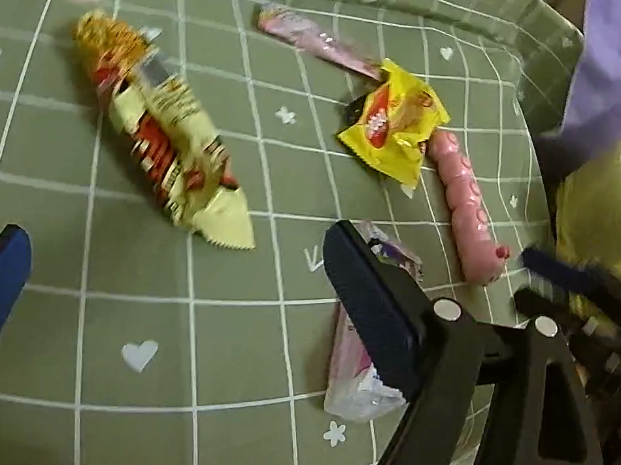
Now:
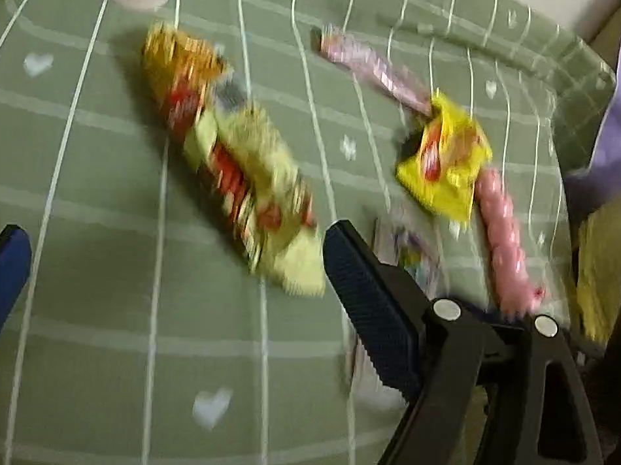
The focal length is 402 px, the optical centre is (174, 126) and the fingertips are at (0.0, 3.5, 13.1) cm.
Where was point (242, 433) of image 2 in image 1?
[171, 375]
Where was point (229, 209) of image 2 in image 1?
[150, 171]
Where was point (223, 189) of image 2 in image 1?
[145, 154]
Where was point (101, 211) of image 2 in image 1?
[40, 180]
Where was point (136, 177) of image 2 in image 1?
[72, 149]
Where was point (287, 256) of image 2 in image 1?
[208, 212]
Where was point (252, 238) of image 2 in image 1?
[176, 198]
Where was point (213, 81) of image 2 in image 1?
[139, 60]
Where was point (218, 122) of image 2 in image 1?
[145, 96]
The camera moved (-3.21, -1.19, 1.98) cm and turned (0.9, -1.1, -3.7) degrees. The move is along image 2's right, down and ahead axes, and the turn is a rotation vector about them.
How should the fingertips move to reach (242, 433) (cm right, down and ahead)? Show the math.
In image 1: (171, 375)
Lens distortion: too large to triangulate
Depth ≈ 12.2 cm
Right of the camera ≈ 2.7 cm
Down from the camera ≈ 12.2 cm
From the fingertips = (right, down, depth) − fingertips = (2.7, 12.2, 12.2) − (0.0, 3.5, 13.1) = (2.7, 8.7, -0.9) cm
Is that point where the fingertips would close? no
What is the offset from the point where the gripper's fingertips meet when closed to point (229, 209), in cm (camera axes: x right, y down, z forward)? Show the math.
In image 1: (150, 171)
Lens distortion: small
Corrected for the turn = (150, 171) rotated by (-0.9, 1.1, 3.7) degrees = (155, 176)
Disparity in x = 155 − 229 = -74 px
Pixels from centre = 155 − 174 = -19 px
Depth = (focal length × move right − pixels from centre × move ahead) / disparity = (402 × (-3.21) − (-19) × 1.98) / (-74) = (-1290.42 − (-37.62)) / (-74) = -1252.8 / (-74) = 16.9 cm
Right of the camera = (x − centre x) × depth / focal length = (229 − 174) × 16.9 / 402 = 2.3 cm
Down from the camera = (y − centre y) × depth / focal length = (209 − 126) × 16.9 / 402 = 3.5 cm
From the fingertips = (right, down, depth) − fingertips = (2.3, 3.5, 16.9) − (0.0, 3.5, 13.1) = (2.3, 0.0, 3.8) cm
Is that point where the fingertips would close? no
